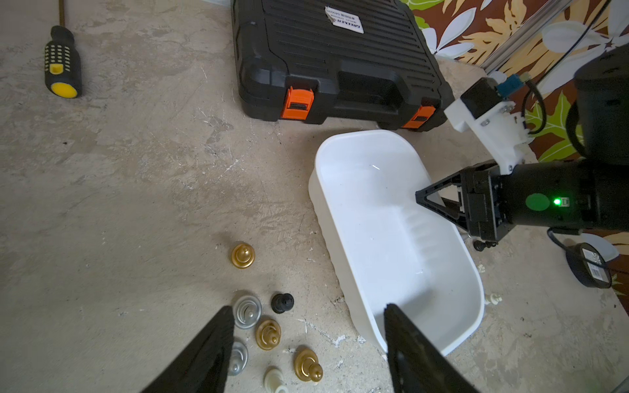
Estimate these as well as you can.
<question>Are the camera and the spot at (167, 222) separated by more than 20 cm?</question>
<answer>Yes</answer>
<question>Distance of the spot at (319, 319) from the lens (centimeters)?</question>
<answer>That's 25.2 cm.</answer>
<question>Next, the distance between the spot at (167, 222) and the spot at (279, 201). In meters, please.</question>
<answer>Just about 0.125 m.</answer>
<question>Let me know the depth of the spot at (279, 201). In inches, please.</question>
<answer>The depth is 11.3 in.</answer>
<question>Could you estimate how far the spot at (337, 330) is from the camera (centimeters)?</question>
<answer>25.3 cm.</answer>
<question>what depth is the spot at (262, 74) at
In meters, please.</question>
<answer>Somewhere near 0.261 m.</answer>
